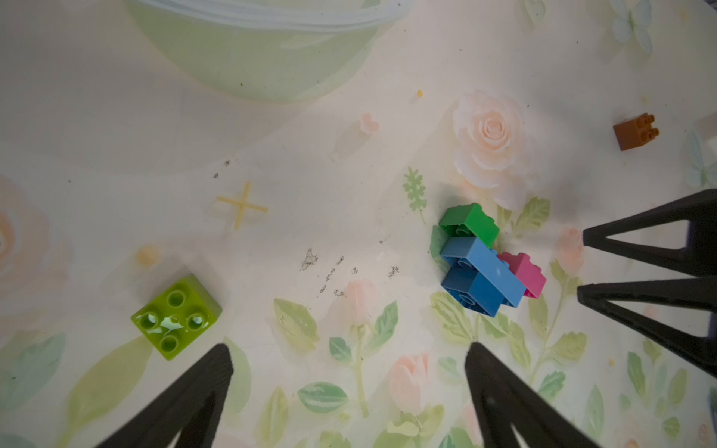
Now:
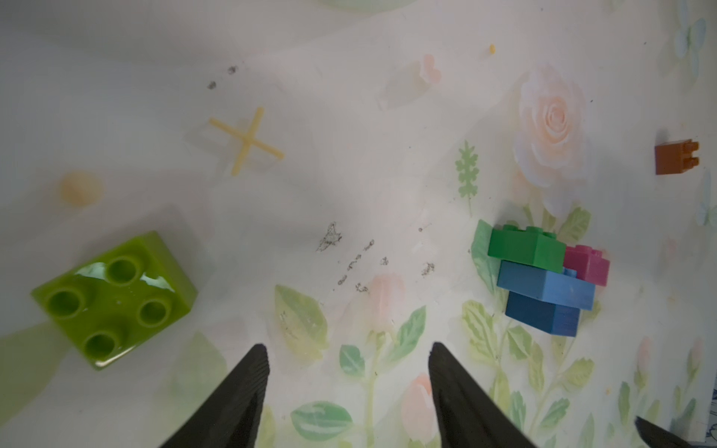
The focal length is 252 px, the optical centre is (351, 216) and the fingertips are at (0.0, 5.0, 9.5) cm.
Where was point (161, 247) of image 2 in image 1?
[196, 282]
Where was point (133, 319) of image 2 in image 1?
[185, 327]
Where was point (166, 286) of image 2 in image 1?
[201, 305]
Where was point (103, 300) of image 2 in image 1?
[167, 317]
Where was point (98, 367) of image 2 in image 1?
[168, 359]
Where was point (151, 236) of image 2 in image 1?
[189, 276]
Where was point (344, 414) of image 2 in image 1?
[340, 391]
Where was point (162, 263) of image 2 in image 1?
[197, 292]
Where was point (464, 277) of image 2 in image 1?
[428, 273]
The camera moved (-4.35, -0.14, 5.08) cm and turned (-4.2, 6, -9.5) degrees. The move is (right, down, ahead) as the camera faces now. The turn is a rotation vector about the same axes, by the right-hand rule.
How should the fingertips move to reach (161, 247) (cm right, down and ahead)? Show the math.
Same point in image 1: (196, 282)
Lens distortion: small, but non-square pixels can throw off triangulation
Estimated depth ≈ 10.1 cm
Right of the camera = (x - centre x) · depth / focal length = (161 - 351) · 10.1 / 252 = -7.6 cm
Down from the camera = (y - centre y) · depth / focal length = (247 - 216) · 10.1 / 252 = 1.2 cm
Offset = (right, down, depth) - fingertips = (-7.6, 1.2, 10.1) - (0.0, 5.0, 9.5) = (-7.6, -3.8, 0.6) cm
If I closed now, would that point be between the fingertips? no
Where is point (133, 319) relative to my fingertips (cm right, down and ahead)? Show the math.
Same point in image 1: (185, 327)
Lens distortion: small, but non-square pixels can throw off triangulation
Estimated depth ≈ 8.6 cm
Right of the camera ≈ -7.4 cm
Down from the camera ≈ 3.3 cm
Offset = (right, down, depth) - fingertips = (-7.4, 3.3, 8.6) - (0.0, 5.0, 9.5) = (-7.4, -1.7, -0.9) cm
If I closed now, would that point be between the fingertips? no
